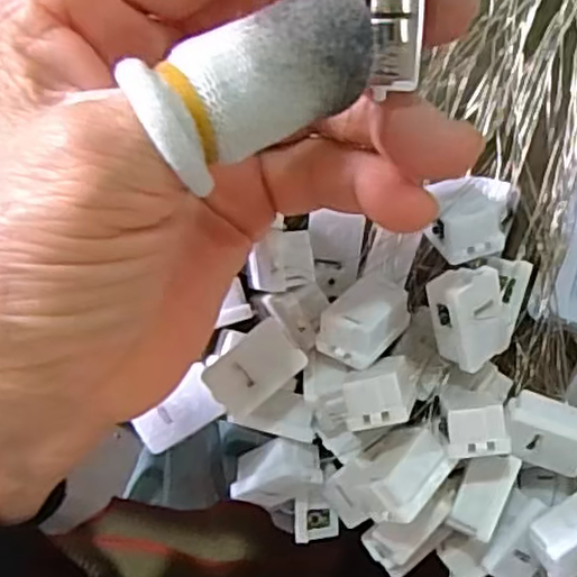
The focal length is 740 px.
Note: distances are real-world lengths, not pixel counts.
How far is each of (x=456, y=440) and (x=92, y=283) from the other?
0.333 feet

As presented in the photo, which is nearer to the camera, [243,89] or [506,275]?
[243,89]

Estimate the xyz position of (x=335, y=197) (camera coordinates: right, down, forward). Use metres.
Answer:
(0.012, -0.021, 0.181)

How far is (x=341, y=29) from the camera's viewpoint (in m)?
0.14

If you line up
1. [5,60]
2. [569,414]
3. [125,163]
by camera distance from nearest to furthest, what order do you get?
[125,163] → [5,60] → [569,414]

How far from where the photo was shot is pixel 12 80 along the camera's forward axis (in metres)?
0.15

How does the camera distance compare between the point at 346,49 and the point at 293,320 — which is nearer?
the point at 346,49

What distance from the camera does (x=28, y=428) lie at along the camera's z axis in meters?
0.17

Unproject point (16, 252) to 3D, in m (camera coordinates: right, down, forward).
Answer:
(-0.049, -0.006, 0.141)

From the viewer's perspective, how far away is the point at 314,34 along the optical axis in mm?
143

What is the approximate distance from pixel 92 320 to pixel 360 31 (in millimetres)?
75

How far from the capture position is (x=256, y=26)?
0.14 meters

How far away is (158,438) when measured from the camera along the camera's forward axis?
220 mm

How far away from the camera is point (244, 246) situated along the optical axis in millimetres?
196

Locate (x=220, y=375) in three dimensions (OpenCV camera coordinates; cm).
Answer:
(-1.8, 2.4, 20.5)

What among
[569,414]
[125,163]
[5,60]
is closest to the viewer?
[125,163]

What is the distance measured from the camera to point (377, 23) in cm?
15.6

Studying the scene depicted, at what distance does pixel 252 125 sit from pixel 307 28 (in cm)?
2.1

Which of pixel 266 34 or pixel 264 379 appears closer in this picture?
pixel 266 34

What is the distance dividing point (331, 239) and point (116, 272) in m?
0.10

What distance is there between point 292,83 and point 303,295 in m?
0.08

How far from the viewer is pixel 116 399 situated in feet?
0.57

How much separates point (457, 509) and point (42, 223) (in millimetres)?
135
